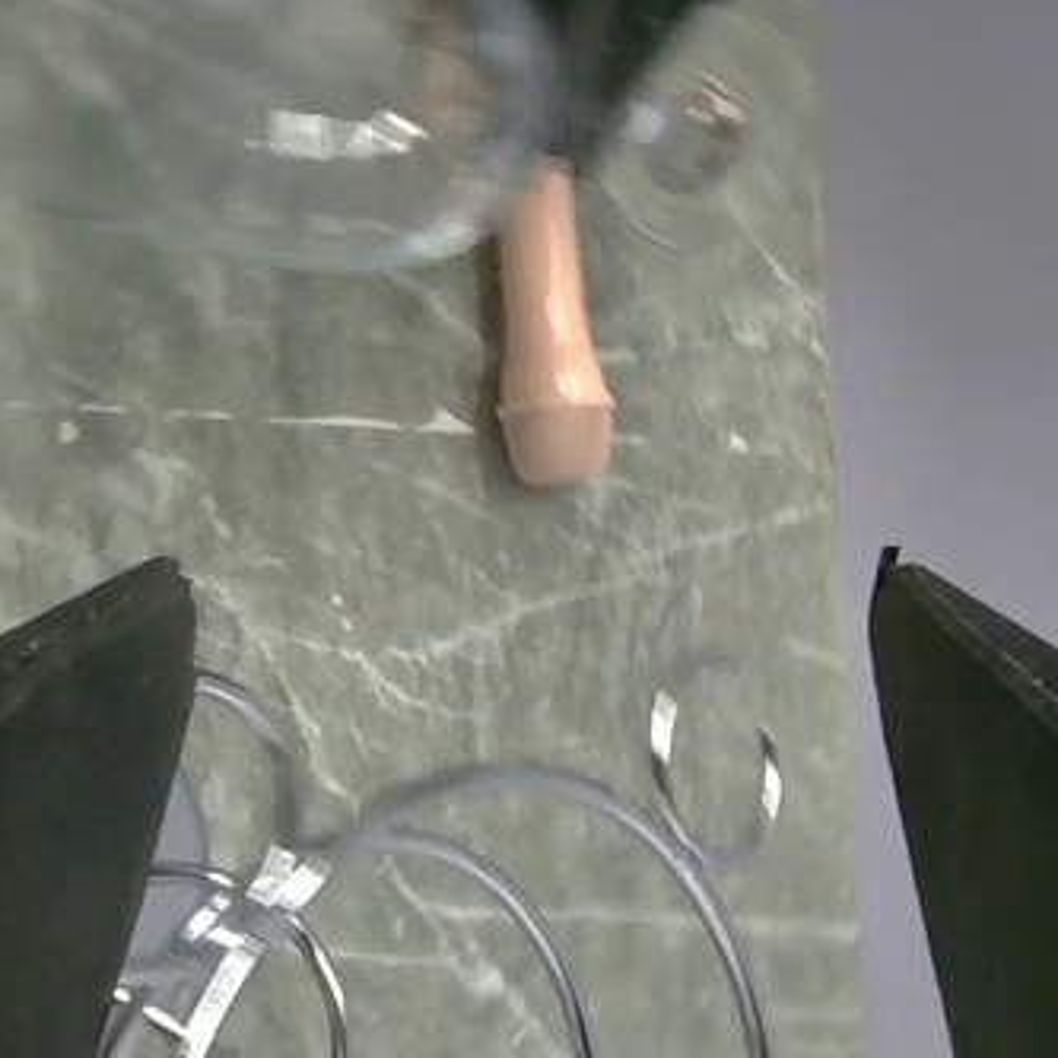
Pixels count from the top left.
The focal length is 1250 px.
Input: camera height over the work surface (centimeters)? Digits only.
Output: 41.5
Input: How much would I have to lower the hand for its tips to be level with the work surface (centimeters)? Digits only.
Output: 30.3
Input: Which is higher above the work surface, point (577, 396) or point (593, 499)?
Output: point (577, 396)
